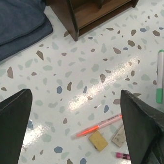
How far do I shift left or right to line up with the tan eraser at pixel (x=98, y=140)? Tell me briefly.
33 millimeters right, more or less.
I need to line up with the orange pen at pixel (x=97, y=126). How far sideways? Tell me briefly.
My estimate is 31 millimeters right.
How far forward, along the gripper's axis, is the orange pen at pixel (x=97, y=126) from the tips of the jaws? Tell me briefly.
Roughly 69 millimeters ahead of the tips.
